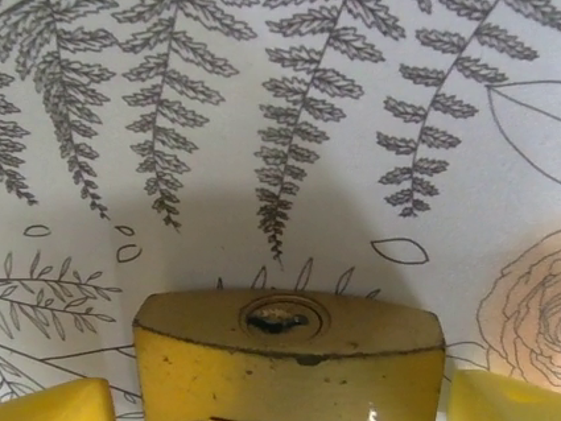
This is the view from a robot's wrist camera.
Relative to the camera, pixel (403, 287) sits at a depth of 9 cm.
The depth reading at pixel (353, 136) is 8 cm.
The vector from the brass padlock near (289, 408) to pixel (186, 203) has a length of 4 cm.
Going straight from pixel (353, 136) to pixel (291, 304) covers 3 cm.
